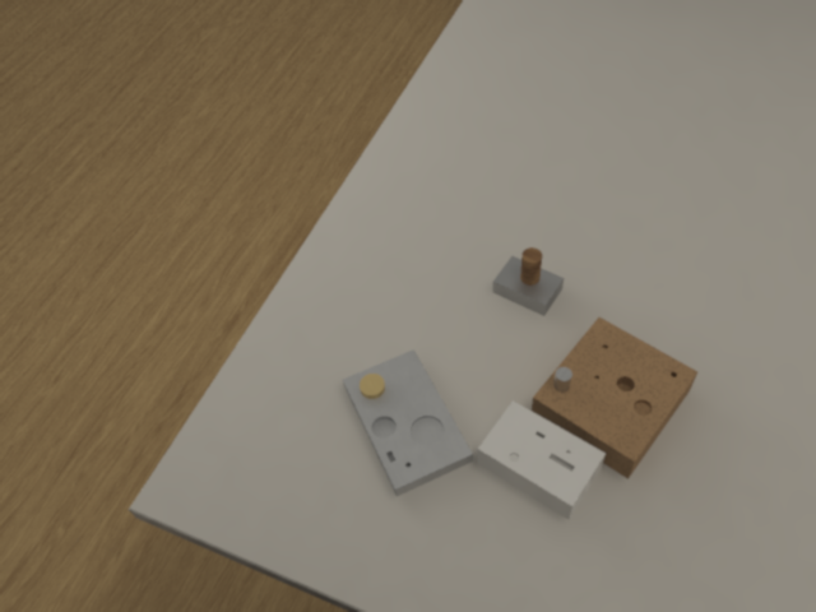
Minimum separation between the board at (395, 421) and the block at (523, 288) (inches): 5.9 in
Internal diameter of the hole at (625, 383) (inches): 0.8 in
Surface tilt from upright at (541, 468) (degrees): 90°
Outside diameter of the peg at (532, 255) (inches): 1.1 in
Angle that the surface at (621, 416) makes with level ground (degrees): 0°
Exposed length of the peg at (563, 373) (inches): 1.0 in
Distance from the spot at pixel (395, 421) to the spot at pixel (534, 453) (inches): 6.8 in
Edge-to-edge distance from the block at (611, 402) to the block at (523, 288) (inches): 2.8 in
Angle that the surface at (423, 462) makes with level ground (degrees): 0°
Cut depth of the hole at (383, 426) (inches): 0.3 in
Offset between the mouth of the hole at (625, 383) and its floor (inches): 0.7 in
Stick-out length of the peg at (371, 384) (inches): 0.4 in
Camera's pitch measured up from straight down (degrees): 37°
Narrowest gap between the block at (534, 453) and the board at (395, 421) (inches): 0.2 in
